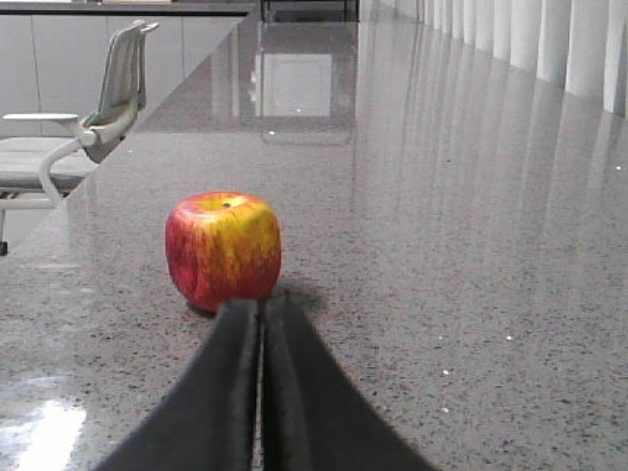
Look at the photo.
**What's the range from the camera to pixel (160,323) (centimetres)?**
Estimated at 43.0 cm.

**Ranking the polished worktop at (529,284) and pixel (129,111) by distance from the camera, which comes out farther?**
Pixel (129,111) is farther.

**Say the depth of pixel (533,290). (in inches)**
Around 19.3 in.

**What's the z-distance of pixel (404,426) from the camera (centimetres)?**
Roughly 34.8 cm from the viewpoint.

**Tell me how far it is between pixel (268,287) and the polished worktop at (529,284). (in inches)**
Somewhere around 7.1 in.

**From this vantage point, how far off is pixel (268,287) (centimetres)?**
About 44.3 cm from the camera.

